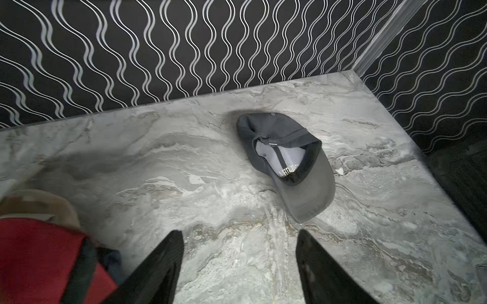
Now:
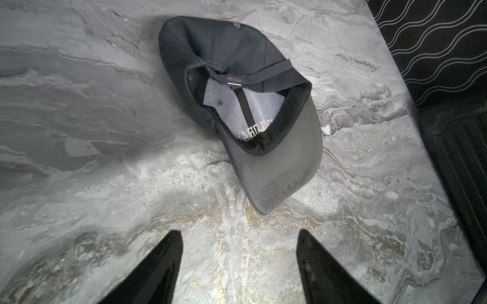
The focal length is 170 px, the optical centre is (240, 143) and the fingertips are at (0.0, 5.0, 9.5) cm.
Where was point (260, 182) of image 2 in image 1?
[293, 203]
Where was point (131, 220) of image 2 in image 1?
[219, 220]
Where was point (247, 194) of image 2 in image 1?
[287, 210]
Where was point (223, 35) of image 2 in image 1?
[266, 120]
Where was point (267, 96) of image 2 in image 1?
[293, 150]
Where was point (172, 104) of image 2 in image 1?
[238, 156]
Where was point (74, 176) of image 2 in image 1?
[193, 194]
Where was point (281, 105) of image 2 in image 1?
[303, 155]
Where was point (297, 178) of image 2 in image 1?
[319, 203]
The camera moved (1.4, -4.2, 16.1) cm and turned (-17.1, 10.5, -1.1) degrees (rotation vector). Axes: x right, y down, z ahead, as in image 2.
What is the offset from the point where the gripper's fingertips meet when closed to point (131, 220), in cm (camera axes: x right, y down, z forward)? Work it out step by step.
Match in image 1: (219, 220)
Lens distortion: small
Corrected for the turn = (219, 220) rotated by (17.1, -10.5, 1.1) degrees = (188, 166)
Parallax in x = 188 − 131 = 57 px
Pixels from centre = 188 − 240 = -52 px
Depth = (focal length × move right − pixels from centre × move ahead) ÷ parallax = (170 × 1.4 − (-52) × 16.1) ÷ 57 = (238 − (-837.2)) ÷ 57 = 1075.2 ÷ 57 = 18.9 cm
Right of the camera ≈ -12.0 cm
Down from the camera ≈ 8.0 cm
From the fingertips = (right, down, depth) − fingertips = (-12.0, 8.0, 18.9) − (0.0, 5.0, 9.5) = (-12.0, 3.0, 9.4) cm
Between the fingers? no
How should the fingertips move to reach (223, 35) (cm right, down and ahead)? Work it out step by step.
Match in image 1: (266, 120)
Lens distortion: small, but non-square pixels can throw off triangulation
Depth by eye ≈ 21.4 cm
Right of the camera ≈ -2.1 cm
Down from the camera ≈ -12.7 cm
From the fingertips = (right, down, depth) − fingertips = (-2.1, -12.7, 21.4) − (0.0, 5.0, 9.5) = (-2.1, -17.7, 11.9) cm
Between the fingers? no
